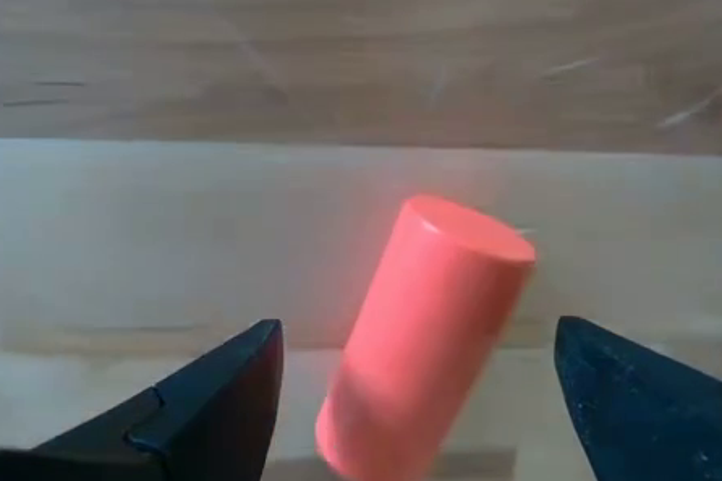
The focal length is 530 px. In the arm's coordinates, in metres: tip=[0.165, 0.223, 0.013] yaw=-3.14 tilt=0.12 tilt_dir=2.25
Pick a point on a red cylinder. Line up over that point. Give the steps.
Red cylinder: pixel (457, 263)
Going straight down, the gripper lands at: (425, 338)
Error right in the picture ≈ 0.006 m
Error up in the picture ≈ 0.018 m
Picture right, in the arm's axes = (cos(yaw), sin(yaw)) = (cos(-3.14), sin(-3.14)) = (-1.000, -0.002)
Picture up, in the arm's axes = (-sin(yaw), cos(yaw)) = (0.002, -1.000)
Move = error right × picture right + error up × picture up = 0.006 × (-1.000, -0.002) + 0.018 × (0.002, -1.000) = (-0.006, -0.018) m
Target = tip + move = (0.165, 0.223) + (-0.006, -0.018) = (0.159, 0.205) m
Length of the move = √((-0.006)² + (-0.018)²) = 0.019 m
Lined up before the move (within 0.02 m)? 0.019 < 0.02, so yes
